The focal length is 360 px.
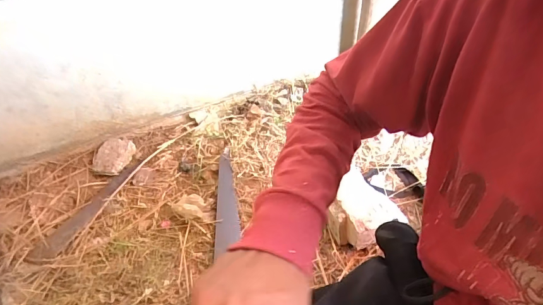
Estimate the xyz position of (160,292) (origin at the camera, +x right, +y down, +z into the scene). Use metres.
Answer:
(-0.224, 0.283, 0.725)

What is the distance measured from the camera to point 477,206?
0.267m

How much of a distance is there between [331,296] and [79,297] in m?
0.566

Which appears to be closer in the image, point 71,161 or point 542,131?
point 542,131

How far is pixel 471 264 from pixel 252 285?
6.99 inches

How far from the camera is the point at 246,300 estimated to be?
0.765 ft

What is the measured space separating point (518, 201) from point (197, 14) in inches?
29.18

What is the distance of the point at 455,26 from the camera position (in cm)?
24.2

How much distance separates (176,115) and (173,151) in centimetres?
11.8

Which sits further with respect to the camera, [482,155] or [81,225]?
[81,225]

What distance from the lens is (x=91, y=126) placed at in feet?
3.088

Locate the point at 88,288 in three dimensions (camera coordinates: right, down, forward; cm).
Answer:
(-36.8, 27.3, 72.2)

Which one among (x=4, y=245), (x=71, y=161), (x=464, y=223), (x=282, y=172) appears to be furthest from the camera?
(x=71, y=161)

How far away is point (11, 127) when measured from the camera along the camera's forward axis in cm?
85.6

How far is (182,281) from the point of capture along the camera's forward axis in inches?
29.41

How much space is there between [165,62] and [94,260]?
0.529 metres

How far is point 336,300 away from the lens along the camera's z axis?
380mm

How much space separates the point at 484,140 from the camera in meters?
0.244

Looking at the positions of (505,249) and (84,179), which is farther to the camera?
(84,179)

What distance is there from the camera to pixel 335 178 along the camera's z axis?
34.2 centimetres

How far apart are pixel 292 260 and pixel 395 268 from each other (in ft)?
0.593

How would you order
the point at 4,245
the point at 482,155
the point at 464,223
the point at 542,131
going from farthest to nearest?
the point at 4,245
the point at 464,223
the point at 482,155
the point at 542,131

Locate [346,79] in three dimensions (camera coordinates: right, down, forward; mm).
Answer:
(77, -74, 364)
